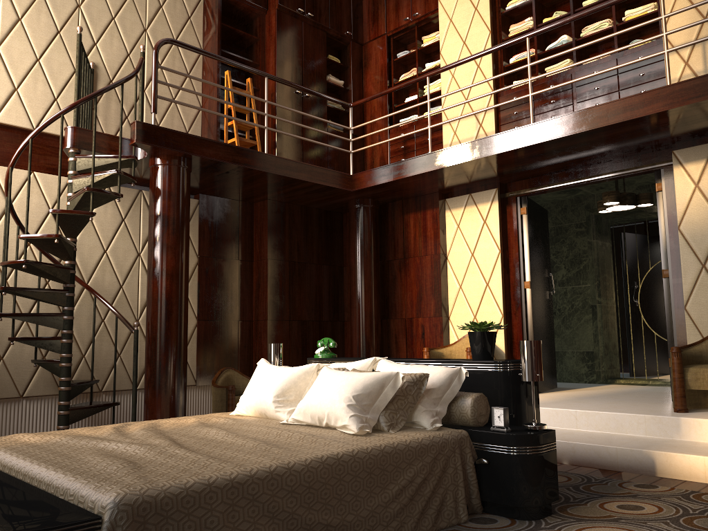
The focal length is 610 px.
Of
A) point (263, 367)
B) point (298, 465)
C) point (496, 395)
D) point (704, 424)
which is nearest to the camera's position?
point (298, 465)

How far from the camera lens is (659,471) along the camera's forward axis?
337 cm

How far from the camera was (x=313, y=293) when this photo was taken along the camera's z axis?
652 centimetres

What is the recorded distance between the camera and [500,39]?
5.87 metres

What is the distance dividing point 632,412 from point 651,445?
1.53 ft

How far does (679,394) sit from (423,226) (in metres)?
2.84

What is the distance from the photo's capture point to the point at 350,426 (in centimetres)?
256

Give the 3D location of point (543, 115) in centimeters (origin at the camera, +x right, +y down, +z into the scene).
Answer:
(167, -133, 543)

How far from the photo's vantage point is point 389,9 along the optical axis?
687 cm

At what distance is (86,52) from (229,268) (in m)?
2.29

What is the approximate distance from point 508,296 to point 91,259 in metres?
3.65

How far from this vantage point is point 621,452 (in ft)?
11.5

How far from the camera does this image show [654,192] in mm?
6192

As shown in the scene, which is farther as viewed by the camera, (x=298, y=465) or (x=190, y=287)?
(x=190, y=287)

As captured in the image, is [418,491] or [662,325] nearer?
[418,491]

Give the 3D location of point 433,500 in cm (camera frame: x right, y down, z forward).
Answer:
(32, 95, 247)

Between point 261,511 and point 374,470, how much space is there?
0.51 m

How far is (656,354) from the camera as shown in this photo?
6371 mm

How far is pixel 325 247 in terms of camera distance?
6705 millimetres

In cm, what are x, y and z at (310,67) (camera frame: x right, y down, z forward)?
(-47, -211, 654)

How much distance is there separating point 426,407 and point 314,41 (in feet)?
16.3

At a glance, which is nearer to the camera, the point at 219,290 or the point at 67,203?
the point at 67,203

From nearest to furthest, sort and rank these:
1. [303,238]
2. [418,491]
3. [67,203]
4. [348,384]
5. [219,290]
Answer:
[418,491], [348,384], [67,203], [219,290], [303,238]
